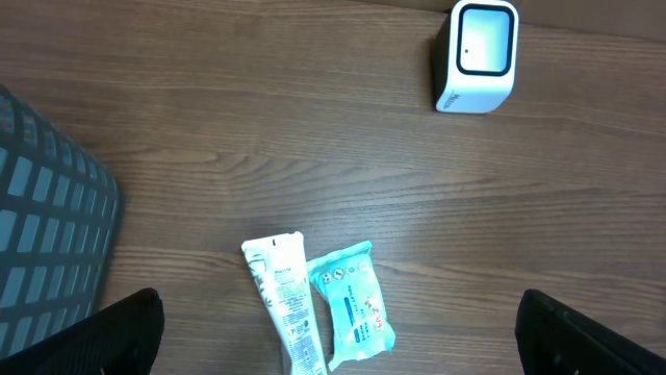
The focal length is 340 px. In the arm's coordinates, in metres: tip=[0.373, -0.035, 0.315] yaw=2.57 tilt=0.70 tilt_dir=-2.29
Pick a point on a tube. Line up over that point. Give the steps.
Tube: pixel (274, 253)
Where the gripper would land: (301, 279)
Gap right in the picture: about -0.031 m
Gap up in the picture: about 0.029 m
Picture right, in the arm's axes = (cos(yaw), sin(yaw)) = (cos(2.57), sin(2.57)) = (-0.841, 0.541)
Picture up, in the arm's axes = (-sin(yaw), cos(yaw)) = (-0.541, -0.841)
Move = gap right * picture right + gap up * picture up = -0.031 * (-0.841, 0.541) + 0.029 * (-0.541, -0.841) = (0.010, -0.041) m
Goal = tip + move = (0.373, -0.035) + (0.010, -0.041) = (0.383, -0.076) m
Length of the move = sqrt(0.010^2 + (-0.041)^2) = 0.042 m
Lined up before moving (within 0.02 m)? 0.042 >= 0.02, so no
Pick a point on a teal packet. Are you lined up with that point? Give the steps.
Teal packet: pixel (343, 277)
Where the gripper would land: (301, 279)
Gap right in the picture: about 0.048 m
Gap up in the picture: about 0.003 m
Picture right, in the arm's axes = (cos(yaw), sin(yaw)) = (cos(2.57), sin(2.57)) = (-0.841, 0.541)
Picture up, in the arm's axes = (-sin(yaw), cos(yaw)) = (-0.541, -0.841)
Move = gap right * picture right + gap up * picture up = 0.048 * (-0.841, 0.541) + 0.003 * (-0.541, -0.841) = (-0.042, 0.023) m
Goal = tip + move = (0.373, -0.035) + (-0.042, 0.023) = (0.331, -0.012) m
Length of the move = sqrt((-0.042)^2 + 0.023^2) = 0.048 m
Lined up (within 0.02 m)? 0.048 >= 0.02, so no
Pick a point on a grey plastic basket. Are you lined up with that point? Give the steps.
Grey plastic basket: pixel (60, 197)
Where the gripper would land: (301, 279)
Gap right in the picture: about -0.196 m
Gap up in the picture: about 0.064 m
Picture right, in the arm's axes = (cos(yaw), sin(yaw)) = (cos(2.57), sin(2.57)) = (-0.841, 0.541)
Picture up, in the arm's axes = (-sin(yaw), cos(yaw)) = (-0.541, -0.841)
Move = gap right * picture right + gap up * picture up = -0.196 * (-0.841, 0.541) + 0.064 * (-0.541, -0.841) = (0.130, -0.160) m
Goal = tip + move = (0.373, -0.035) + (0.130, -0.160) = (0.503, -0.195) m
Length of the move = sqrt(0.130^2 + (-0.160)^2) = 0.206 m
Lined up (within 0.02 m)? 0.206 >= 0.02, so no
